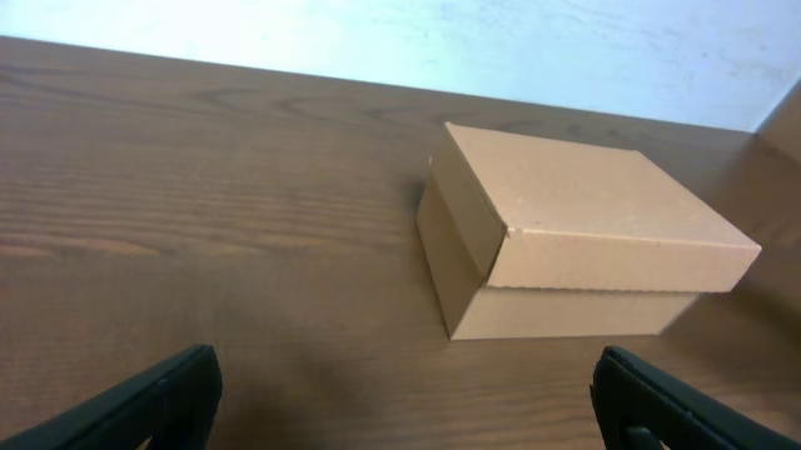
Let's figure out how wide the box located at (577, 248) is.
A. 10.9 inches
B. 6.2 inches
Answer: B.
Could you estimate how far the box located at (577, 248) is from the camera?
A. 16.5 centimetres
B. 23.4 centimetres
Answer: B.
